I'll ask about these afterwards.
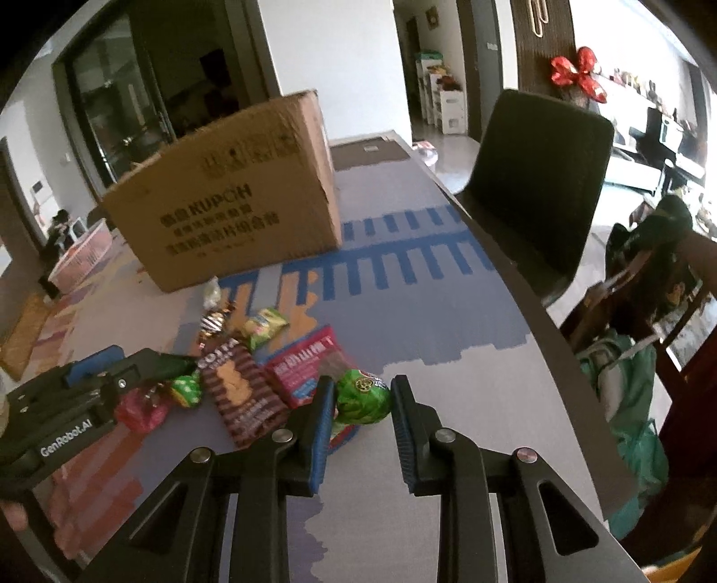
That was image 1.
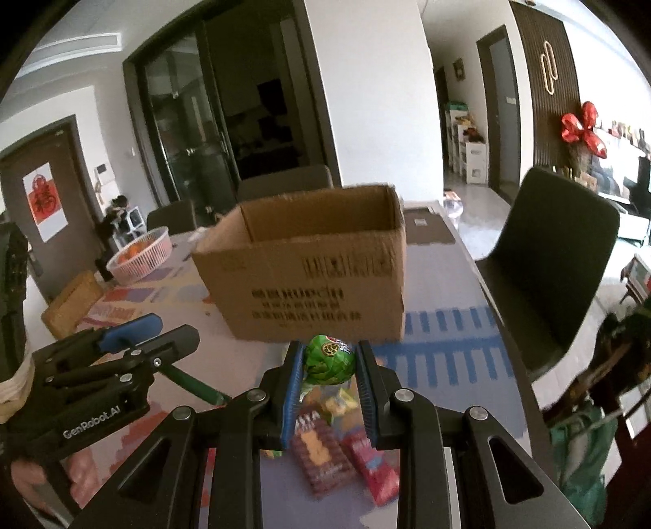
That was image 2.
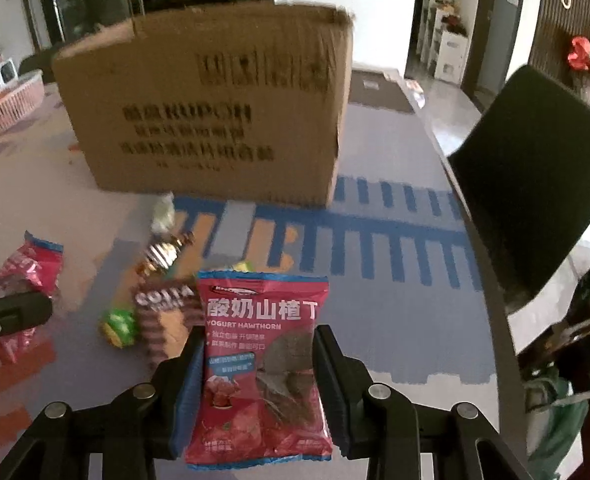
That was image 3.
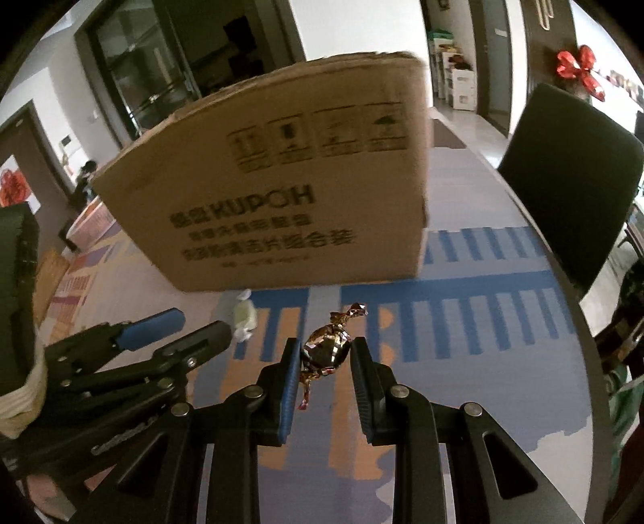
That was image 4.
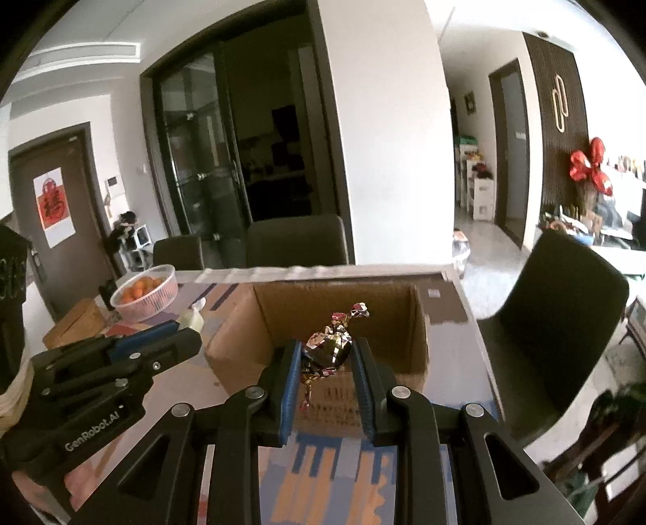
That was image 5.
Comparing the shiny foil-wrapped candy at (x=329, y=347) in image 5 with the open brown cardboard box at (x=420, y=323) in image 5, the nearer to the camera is the shiny foil-wrapped candy.
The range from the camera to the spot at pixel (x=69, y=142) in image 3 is 347 mm.
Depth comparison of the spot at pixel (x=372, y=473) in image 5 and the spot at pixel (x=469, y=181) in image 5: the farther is the spot at pixel (x=469, y=181) in image 5.
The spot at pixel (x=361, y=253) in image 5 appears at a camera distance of 1502 mm.
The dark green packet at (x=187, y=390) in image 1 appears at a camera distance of 164 mm.
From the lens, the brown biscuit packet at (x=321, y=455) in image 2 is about 187 mm away.
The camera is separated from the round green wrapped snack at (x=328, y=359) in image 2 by 108 mm.
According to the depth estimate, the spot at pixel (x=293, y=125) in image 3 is 199 mm from the camera.
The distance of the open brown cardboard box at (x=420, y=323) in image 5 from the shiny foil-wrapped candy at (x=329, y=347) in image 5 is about 168 mm.
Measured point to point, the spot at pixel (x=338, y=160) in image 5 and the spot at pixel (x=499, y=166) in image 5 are 2656 mm apart.
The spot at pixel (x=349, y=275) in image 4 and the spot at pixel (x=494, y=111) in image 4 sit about 3584 mm from each other.
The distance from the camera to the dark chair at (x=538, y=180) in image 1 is 471 mm.
